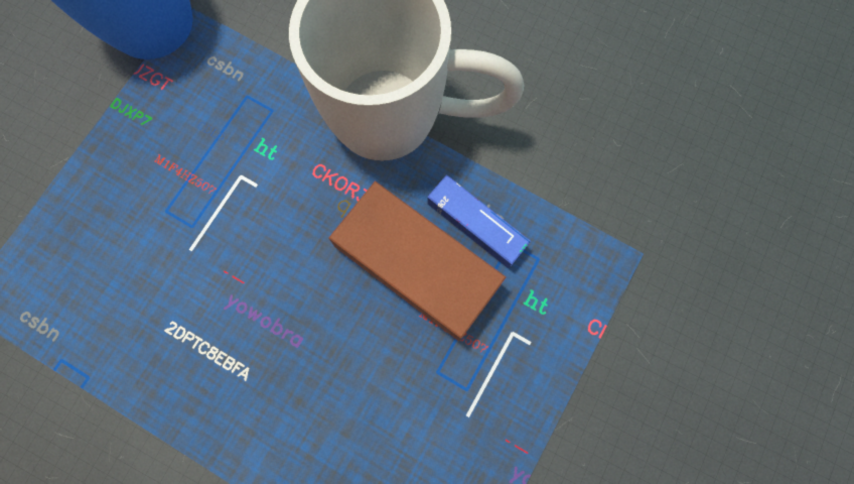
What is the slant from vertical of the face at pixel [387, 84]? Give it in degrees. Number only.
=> 90
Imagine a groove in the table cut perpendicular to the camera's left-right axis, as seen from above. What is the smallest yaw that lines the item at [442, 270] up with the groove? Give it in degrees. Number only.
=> 54
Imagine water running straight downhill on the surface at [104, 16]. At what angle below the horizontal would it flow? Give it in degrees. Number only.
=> 87
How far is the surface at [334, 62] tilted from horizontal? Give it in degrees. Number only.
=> 84
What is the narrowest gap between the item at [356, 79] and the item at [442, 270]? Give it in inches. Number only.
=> 0.6
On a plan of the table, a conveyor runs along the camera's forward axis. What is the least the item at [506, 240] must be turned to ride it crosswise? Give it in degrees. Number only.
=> 40
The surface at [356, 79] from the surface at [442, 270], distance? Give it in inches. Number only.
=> 5.3
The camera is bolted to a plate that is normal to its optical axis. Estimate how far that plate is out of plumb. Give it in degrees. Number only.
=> 77
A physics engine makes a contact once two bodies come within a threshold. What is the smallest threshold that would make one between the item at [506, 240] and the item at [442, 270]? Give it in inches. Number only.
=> 0.4
